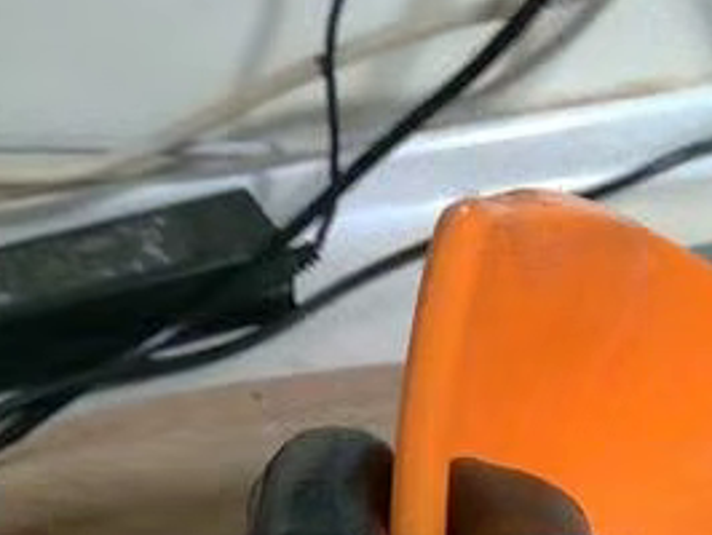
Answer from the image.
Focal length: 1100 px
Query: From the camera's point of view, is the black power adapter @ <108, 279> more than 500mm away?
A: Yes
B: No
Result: B
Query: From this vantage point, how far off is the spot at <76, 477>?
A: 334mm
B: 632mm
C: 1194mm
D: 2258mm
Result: A
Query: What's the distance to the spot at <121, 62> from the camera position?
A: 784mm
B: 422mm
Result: B
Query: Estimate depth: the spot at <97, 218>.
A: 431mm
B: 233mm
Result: A
